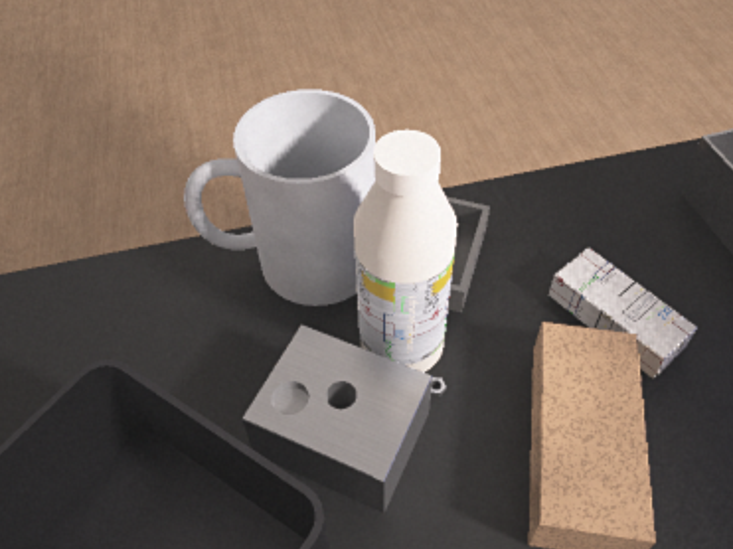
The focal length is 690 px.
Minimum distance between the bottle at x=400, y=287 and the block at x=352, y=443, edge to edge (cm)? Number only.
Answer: 1.2
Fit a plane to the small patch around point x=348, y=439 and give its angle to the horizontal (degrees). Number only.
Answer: 0
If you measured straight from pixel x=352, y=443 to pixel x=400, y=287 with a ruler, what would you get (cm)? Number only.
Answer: 8.0
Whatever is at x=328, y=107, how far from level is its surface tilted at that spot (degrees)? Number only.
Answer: 90
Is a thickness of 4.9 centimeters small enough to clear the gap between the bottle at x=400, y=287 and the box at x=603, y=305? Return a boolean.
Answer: true
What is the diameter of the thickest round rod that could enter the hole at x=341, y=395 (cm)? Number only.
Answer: 1.6
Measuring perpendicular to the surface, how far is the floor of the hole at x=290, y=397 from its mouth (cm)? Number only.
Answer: 0.7
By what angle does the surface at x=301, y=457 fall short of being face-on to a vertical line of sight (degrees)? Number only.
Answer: 90
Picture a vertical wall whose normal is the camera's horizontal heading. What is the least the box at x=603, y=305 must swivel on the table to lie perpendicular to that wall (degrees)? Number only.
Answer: 38
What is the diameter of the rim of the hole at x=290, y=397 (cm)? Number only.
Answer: 1.9
